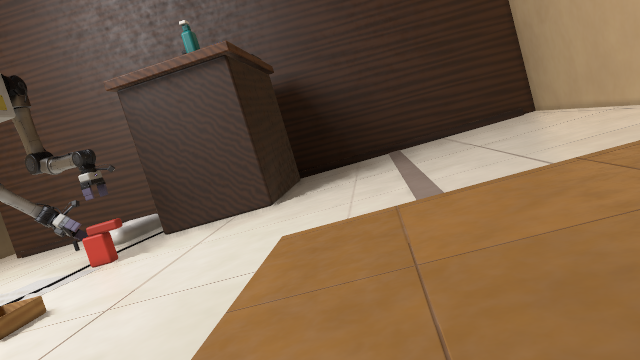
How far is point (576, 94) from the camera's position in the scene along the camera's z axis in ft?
8.11

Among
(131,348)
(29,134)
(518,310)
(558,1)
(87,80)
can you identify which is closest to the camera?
(518,310)

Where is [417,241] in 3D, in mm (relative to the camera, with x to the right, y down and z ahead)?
(194, 122, 908)

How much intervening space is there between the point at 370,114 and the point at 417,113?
1.075ft

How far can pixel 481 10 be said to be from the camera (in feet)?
10.09

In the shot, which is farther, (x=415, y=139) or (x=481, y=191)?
(x=415, y=139)

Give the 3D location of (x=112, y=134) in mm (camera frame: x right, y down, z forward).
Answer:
(-1569, -344, 3458)

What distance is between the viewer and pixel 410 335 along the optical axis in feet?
1.78

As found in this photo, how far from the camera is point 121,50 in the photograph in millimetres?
3367

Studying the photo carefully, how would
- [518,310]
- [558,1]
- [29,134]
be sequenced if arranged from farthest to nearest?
1. [558,1]
2. [29,134]
3. [518,310]

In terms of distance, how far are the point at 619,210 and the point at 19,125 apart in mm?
2381

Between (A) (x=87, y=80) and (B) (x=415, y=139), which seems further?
(A) (x=87, y=80)

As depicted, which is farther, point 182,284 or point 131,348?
point 182,284

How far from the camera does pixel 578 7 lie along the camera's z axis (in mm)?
2201

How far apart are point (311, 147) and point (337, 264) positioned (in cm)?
243.7

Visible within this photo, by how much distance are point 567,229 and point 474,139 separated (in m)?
1.83

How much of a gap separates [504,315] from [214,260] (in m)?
0.97

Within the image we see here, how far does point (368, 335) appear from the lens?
0.57m

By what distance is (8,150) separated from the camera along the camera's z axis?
356.3 centimetres

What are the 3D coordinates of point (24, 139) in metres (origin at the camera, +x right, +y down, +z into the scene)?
(-1.393, -0.191, 2.156)

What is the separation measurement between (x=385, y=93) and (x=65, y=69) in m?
2.39

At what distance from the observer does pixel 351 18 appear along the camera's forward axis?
10.400 ft

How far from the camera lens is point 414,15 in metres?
3.12
